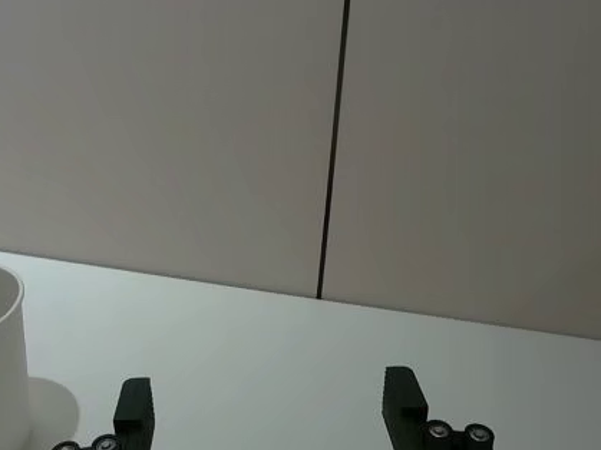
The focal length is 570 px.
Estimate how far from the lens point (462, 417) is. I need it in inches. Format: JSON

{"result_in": 16.4}

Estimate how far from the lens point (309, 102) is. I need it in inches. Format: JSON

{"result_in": 17.2}

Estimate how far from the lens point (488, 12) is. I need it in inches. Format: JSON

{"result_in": 15.2}

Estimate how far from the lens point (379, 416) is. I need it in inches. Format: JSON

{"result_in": 16.2}

